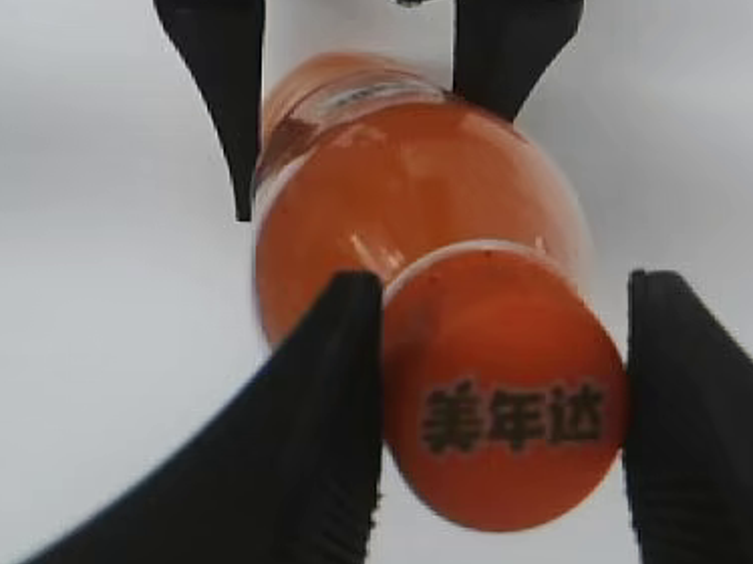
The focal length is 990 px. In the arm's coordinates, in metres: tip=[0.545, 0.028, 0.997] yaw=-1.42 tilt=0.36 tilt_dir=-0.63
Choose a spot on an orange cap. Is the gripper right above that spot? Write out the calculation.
Orange cap: pixel (504, 411)
Spot straight below the gripper: (508, 351)
Gap right in the picture ~ -0.003 m
Gap up in the picture ~ -0.002 m
Picture right, in the arm's axes = (cos(yaw), sin(yaw)) = (cos(-1.42), sin(-1.42)) = (0.150, -0.989)
Picture up, in the arm's axes = (-sin(yaw), cos(yaw)) = (0.989, 0.150)
Move = gap right * picture right + gap up * picture up = -0.003 * (0.150, -0.989) + (-0.002) * (0.989, 0.150) = (-0.002, 0.003) m
New position = tip + move = (0.545, 0.028) + (-0.002, 0.003) = (0.543, 0.031) m
Distance to move = sqrt((-0.002)**2 + 0.003**2) = 0.004 m
Lined up (within 0.02 m)? 0.004 < 0.02, so yes
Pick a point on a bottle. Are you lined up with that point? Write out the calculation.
Bottle: pixel (397, 192)
Spot straight below the gripper: (508, 351)
Gap right in the picture ~ -0.007 m
Gap up in the picture ~ 0.013 m
Picture right, in the arm's axes = (cos(yaw), sin(yaw)) = (cos(-1.42), sin(-1.42)) = (0.150, -0.989)
Picture up, in the arm's axes = (-sin(yaw), cos(yaw)) = (0.989, 0.150)
Move = gap right * picture right + gap up * picture up = -0.007 * (0.150, -0.989) + 0.013 * (0.989, 0.150) = (0.012, 0.009) m
New position = tip + move = (0.545, 0.028) + (0.012, 0.009) = (0.557, 0.037) m
Distance to move = sqrt(0.012**2 + 0.009**2) = 0.015 m
Lined up (within 0.02 m)? 0.015 < 0.02, so yes
